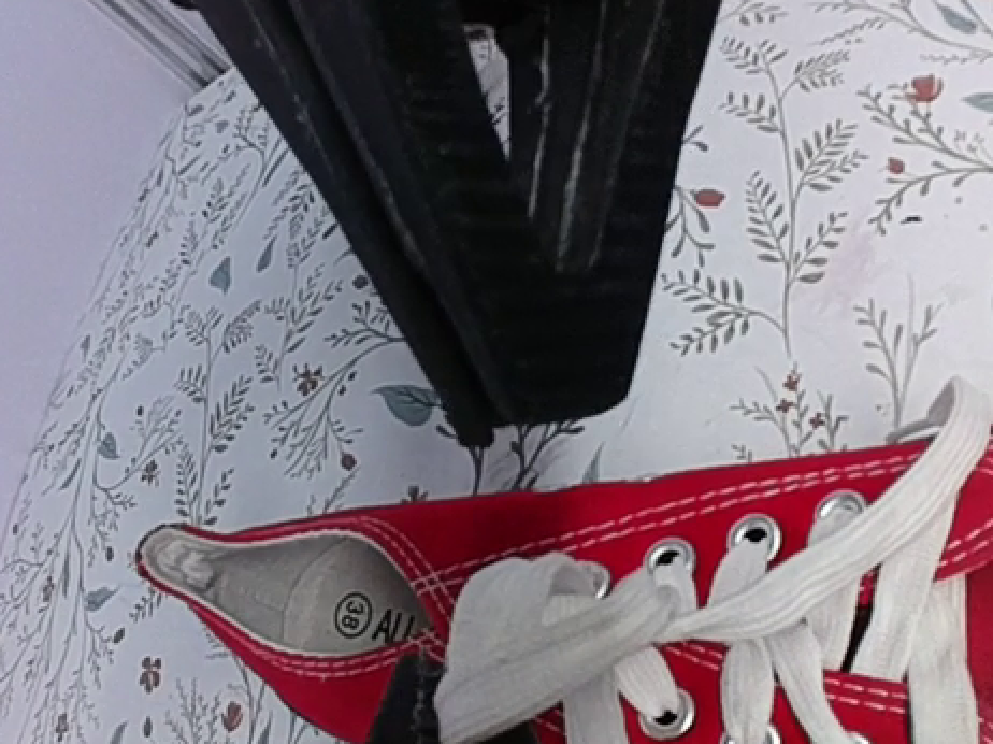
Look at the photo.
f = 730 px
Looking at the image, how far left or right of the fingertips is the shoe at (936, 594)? 0.078 meters right
